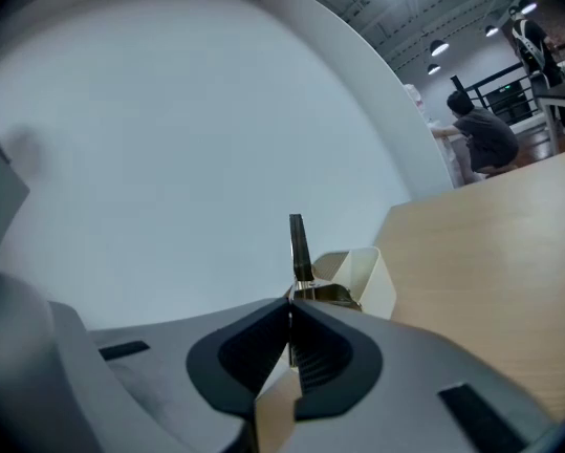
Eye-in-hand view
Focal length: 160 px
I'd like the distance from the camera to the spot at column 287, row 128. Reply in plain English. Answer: The depth is 34.6 cm.
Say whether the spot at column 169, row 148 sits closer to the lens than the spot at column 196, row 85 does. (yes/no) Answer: Yes.
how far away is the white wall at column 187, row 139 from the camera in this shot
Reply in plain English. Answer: It's about 22.7 cm away.
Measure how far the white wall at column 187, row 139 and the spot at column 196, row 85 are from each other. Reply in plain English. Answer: Straight line: 15.4 cm.
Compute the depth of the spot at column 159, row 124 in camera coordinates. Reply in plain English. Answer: Its depth is about 20.4 cm.
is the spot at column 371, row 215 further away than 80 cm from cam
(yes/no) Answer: No.
